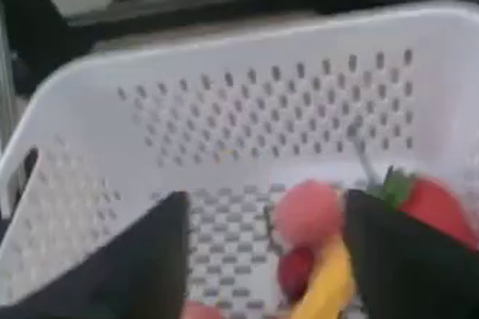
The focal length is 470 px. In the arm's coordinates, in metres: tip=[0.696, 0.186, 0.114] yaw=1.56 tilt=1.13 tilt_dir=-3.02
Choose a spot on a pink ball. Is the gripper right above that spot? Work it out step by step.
Pink ball: at (310, 206)
Spot straight below the gripper: (308, 314)
Gap right in the image ≈ 0.004 m
Gap up in the image ≈ 0.052 m
Image right, in the arm's axes = (cos(yaw), sin(yaw)) = (cos(1.56), sin(1.56)) = (0.011, 1.000)
Image up, in the arm's axes = (-sin(yaw), cos(yaw)) = (-1.000, 0.011)
Move = gap right × image right + gap up × image up = 0.004 × (0.011, 1.000) + 0.052 × (-1.000, 0.011) = (-0.052, 0.005) m
Target = tip + move = (0.696, 0.186) + (-0.052, 0.005) = (0.644, 0.191) m
Length of the move = √((-0.052)² + 0.005²) = 0.052 m
Lined up (within 0.02 m)? 0.052 ≥ 0.02, so no
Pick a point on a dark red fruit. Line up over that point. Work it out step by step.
Dark red fruit: at (297, 263)
Spot straight below the gripper: (308, 314)
Gap right in the image ≈ -0.004 m
Gap up in the image ≈ 0.030 m
Image right, in the arm's axes = (cos(yaw), sin(yaw)) = (cos(1.56), sin(1.56)) = (0.011, 1.000)
Image up, in the arm's axes = (-sin(yaw), cos(yaw)) = (-1.000, 0.011)
Move = gap right × image right + gap up × image up = -0.004 × (0.011, 1.000) + 0.030 × (-1.000, 0.011) = (-0.030, -0.004) m
Target = tip + move = (0.696, 0.186) + (-0.030, -0.004) = (0.666, 0.182) m
Length of the move = √((-0.030)² + (-0.004)²) = 0.030 m
Already lined up (within 0.02 m)? 0.030 ≥ 0.02, so no
